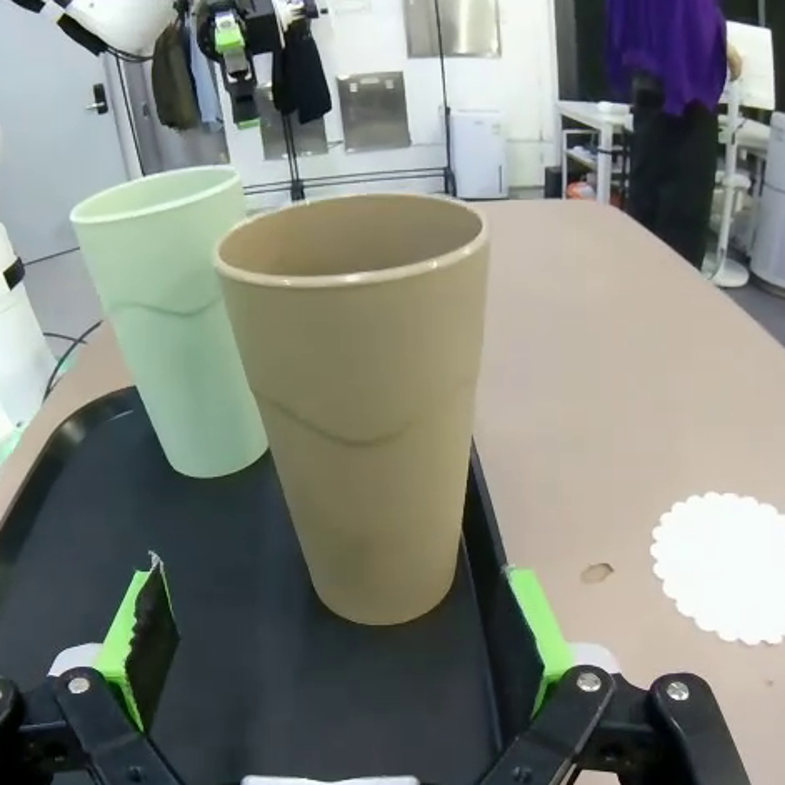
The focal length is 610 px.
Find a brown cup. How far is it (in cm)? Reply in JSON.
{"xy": [355, 295], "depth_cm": 14.7}
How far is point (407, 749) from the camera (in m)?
0.194
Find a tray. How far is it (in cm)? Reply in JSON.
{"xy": [280, 687], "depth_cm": 22.3}
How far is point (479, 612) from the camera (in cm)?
24.0
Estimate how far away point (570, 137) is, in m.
2.859
